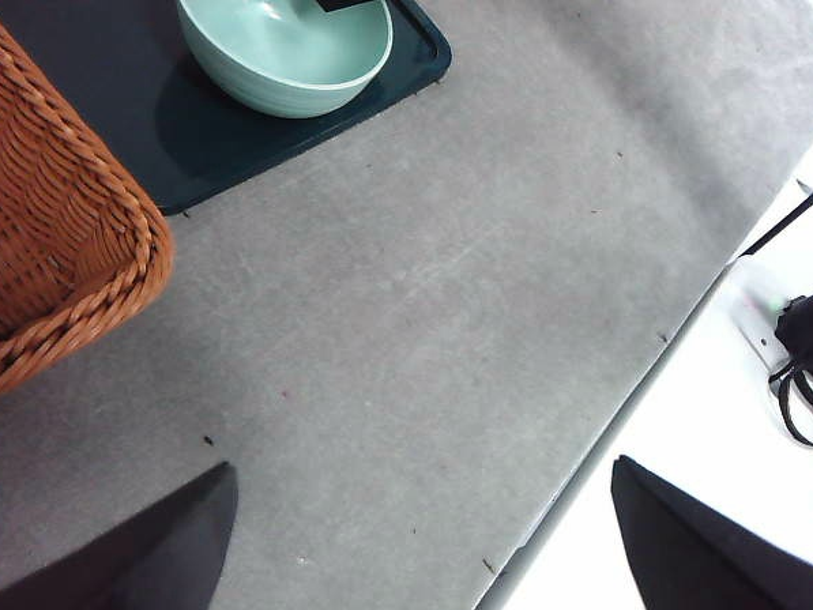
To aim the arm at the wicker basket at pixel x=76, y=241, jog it 0.157 meters to the left and 0.010 meters up.
